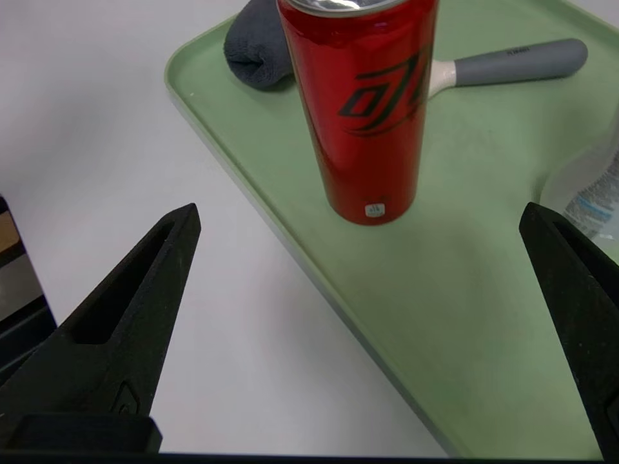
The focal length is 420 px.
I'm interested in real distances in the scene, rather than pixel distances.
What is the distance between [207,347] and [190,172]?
4.91 inches

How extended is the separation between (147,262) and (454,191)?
20.5cm

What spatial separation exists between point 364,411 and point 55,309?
0.651 ft

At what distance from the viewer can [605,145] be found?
0.173m

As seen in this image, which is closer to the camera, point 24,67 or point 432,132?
point 432,132

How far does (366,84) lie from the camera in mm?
148

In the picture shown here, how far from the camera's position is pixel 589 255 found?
93 millimetres

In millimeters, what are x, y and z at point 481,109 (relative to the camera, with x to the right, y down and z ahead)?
(117, -84, 281)

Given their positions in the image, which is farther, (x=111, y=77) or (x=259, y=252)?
(x=111, y=77)

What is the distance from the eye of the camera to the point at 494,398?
0.202m

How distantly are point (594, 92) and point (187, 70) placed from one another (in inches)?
11.81

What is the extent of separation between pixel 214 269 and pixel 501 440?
0.591ft

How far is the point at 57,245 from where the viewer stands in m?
0.284

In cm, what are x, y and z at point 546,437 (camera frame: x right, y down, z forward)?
(11.2, 9.7, 19.2)

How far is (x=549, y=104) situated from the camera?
274 millimetres

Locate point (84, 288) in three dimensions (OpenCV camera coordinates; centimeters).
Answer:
(-14.1, 3.6, 26.7)

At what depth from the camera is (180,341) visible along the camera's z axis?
0.242m

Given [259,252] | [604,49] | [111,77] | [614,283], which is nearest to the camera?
[614,283]

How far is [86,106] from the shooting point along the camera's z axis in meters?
0.341

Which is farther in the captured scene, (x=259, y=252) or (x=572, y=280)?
(x=259, y=252)

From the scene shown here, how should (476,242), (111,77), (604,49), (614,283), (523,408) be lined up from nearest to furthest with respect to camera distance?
(614,283) < (523,408) < (476,242) < (604,49) < (111,77)

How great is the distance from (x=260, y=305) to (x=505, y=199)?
0.524ft

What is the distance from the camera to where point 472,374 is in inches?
8.21
